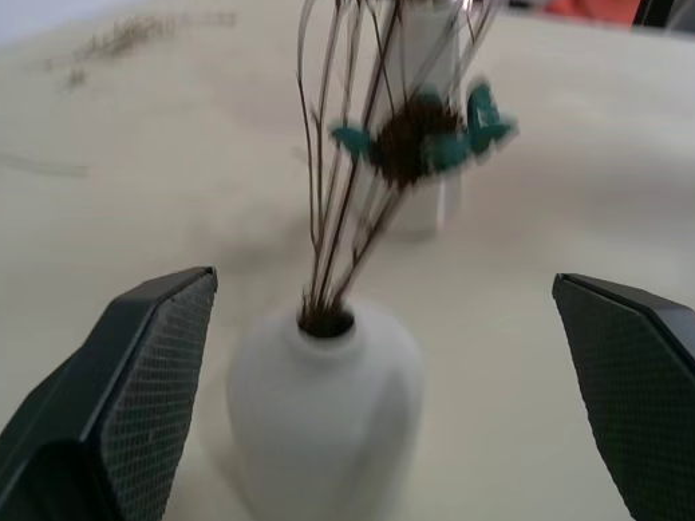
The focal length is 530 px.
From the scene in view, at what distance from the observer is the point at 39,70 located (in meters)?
0.56

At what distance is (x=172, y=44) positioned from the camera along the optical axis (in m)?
0.61

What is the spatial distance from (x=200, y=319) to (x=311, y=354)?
2.42 inches

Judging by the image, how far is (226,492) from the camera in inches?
7.53

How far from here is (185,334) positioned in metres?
0.09

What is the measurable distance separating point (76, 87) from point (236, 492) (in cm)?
47.2

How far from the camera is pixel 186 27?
67.0cm

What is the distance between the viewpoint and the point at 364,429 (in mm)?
151

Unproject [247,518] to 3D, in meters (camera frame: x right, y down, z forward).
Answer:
(-0.035, 0.090, 0.184)

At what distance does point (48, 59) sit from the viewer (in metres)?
0.58

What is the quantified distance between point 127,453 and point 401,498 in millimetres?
148

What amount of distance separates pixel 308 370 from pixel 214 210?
22.9 centimetres

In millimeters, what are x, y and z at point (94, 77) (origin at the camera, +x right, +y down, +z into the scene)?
(-260, -189, 538)

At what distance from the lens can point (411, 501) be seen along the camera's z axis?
190 mm

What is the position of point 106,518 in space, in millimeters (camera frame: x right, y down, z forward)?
(-29, 31, 63)

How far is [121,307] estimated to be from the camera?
0.248 feet
